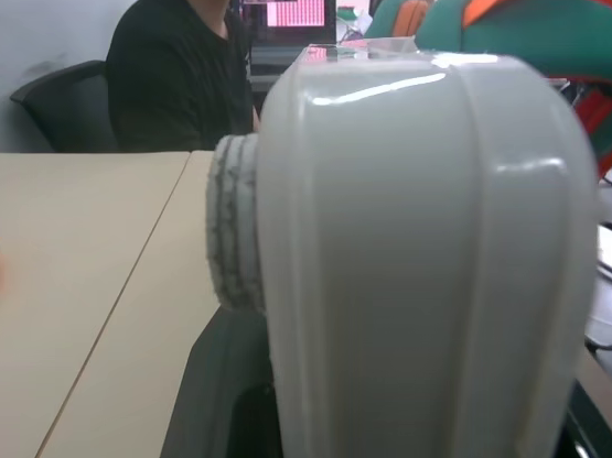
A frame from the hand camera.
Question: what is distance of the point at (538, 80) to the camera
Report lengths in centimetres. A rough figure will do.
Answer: Somewhere near 6 centimetres.

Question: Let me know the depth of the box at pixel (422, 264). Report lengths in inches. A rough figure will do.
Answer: Close to 2 inches.

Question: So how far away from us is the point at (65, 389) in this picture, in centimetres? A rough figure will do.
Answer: The depth is 32 centimetres.

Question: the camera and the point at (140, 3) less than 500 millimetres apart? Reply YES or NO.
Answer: NO.

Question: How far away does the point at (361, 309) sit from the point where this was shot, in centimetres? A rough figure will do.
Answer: I'd say 5 centimetres.

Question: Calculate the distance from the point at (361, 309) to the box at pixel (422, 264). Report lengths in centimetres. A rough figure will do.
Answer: They're about 1 centimetre apart.

